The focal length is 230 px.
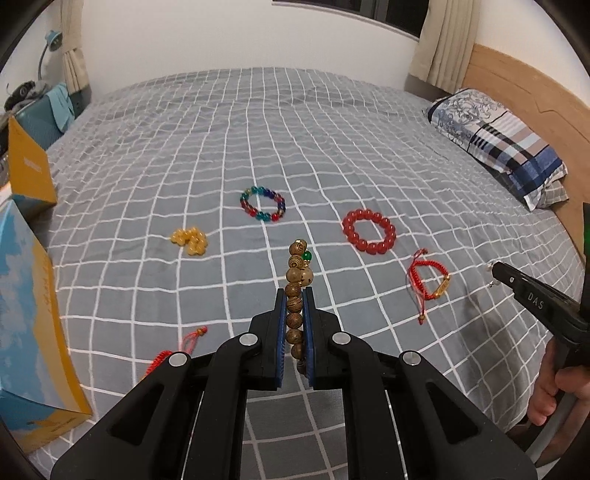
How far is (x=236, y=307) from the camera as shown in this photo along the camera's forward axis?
0.20 meters

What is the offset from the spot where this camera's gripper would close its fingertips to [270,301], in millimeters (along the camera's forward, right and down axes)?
(73, -21, 19)

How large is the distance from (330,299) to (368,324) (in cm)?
4.5

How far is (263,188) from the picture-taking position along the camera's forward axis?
0.31 metres

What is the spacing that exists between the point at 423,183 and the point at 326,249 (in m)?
0.29

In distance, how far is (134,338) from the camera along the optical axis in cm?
15.8

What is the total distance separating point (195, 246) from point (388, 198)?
28.6 centimetres

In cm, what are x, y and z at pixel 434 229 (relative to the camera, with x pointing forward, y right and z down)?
(30.1, 21.6, -2.0)

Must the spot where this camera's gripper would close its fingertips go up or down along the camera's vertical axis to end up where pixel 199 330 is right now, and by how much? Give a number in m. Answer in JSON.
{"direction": "down", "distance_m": 0.041}

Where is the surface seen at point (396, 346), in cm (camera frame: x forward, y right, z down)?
(18.5, 9.8, 9.9)

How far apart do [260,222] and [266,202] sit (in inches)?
1.60

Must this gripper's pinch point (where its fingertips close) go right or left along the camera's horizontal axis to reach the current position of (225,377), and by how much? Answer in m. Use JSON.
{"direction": "left", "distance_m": 0.020}

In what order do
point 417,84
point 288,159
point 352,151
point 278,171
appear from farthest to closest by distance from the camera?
point 417,84
point 352,151
point 288,159
point 278,171

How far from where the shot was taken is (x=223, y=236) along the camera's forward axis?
24.7 cm

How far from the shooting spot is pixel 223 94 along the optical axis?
2.168 ft

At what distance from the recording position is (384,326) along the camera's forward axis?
0.650 feet

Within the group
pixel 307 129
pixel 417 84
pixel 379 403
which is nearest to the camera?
pixel 379 403

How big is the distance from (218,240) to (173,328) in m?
0.11

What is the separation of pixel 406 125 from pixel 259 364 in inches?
35.55

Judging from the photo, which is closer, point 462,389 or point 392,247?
point 462,389

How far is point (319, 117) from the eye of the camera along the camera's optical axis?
603 millimetres

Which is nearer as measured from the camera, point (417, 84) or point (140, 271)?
point (140, 271)

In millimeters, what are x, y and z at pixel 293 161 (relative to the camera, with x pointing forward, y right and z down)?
(379, -1, -142)

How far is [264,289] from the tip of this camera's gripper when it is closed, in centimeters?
8.5

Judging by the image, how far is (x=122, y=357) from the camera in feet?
0.47

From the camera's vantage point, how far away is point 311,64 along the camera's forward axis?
844 millimetres

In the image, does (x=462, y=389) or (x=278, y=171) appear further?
(x=278, y=171)
